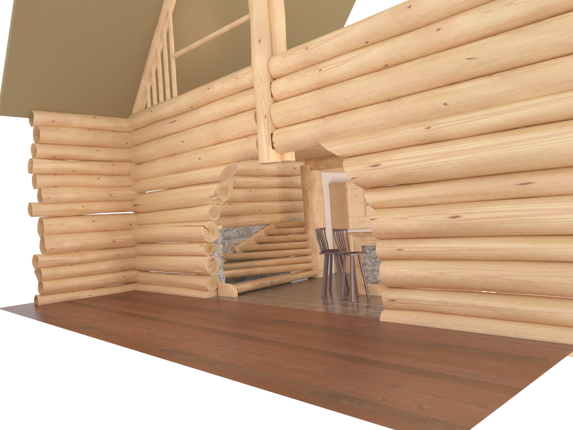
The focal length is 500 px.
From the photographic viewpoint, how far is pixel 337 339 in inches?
250

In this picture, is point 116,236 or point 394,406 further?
point 116,236

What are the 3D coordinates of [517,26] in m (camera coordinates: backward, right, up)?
(-5.95, 2.77, 2.26)

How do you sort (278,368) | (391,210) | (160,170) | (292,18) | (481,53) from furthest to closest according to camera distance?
(292,18) > (160,170) > (391,210) > (481,53) > (278,368)

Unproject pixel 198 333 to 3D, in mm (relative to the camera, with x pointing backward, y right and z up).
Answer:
(-7168, -1273, -1718)

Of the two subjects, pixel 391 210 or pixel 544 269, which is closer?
pixel 544 269

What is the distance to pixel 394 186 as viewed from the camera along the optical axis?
7.27 metres

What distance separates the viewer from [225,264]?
11837 mm

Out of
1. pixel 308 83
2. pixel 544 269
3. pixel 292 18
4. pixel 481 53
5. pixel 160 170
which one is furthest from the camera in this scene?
pixel 292 18

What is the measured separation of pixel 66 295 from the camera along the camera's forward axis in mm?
11477

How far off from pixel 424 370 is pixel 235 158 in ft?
19.6

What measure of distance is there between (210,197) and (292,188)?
4182mm

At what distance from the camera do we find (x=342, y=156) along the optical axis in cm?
785

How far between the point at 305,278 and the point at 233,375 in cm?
759

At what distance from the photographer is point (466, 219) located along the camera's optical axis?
20.5 ft

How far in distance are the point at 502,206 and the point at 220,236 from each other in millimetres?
6370

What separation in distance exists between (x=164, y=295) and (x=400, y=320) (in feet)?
20.3

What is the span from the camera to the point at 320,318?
768 centimetres

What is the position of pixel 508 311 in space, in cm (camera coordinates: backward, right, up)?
(-597, 267, -116)

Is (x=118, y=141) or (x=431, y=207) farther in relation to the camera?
(x=118, y=141)

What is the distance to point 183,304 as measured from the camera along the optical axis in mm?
9893

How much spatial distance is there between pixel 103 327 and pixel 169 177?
433 cm

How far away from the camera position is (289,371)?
16.9 ft
